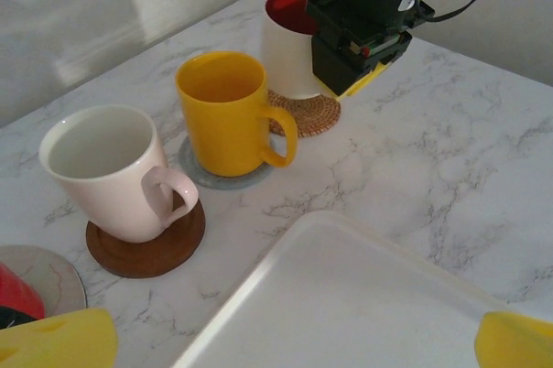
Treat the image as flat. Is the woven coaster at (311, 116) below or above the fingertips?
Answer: Above
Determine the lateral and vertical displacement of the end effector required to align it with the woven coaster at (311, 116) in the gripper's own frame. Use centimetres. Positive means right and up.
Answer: (1.7, -3.6)
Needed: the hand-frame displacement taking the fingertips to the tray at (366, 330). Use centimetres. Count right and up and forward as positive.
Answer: (5.7, -14.9, 14.0)
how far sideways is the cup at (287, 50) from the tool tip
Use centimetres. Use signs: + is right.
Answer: -1.1
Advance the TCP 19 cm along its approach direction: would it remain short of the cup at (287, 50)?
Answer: Yes
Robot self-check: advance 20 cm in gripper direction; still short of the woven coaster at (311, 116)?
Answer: Yes
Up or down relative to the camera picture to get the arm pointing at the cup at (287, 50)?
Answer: up
